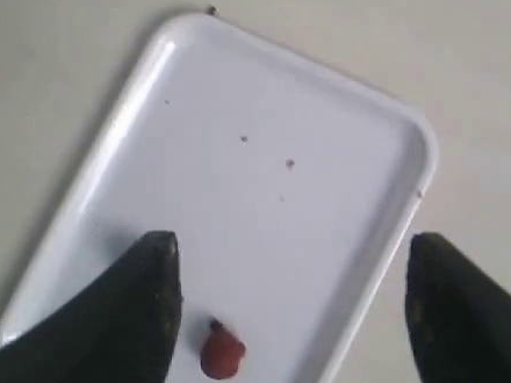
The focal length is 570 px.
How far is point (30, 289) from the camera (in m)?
0.36
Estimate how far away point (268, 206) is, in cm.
34.2
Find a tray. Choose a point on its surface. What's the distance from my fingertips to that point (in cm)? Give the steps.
Where the fingertips would meet: at (290, 266), depth ≈ 12.0 cm
Tray: at (288, 172), depth ≈ 34.2 cm
Ahead = object depth - fingertip depth = 34.2 - 12.0 = 22.2 cm
Right of the fingertips ≈ -0.2 cm
Down from the fingertips ≈ 0.3 cm
Straight-line distance = sqrt(ahead^2 + right^2 + down^2) = sqrt(22.2^2 + (-0.2)^2 + 0.3^2) = 22.2 cm
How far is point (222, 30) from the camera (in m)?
0.36
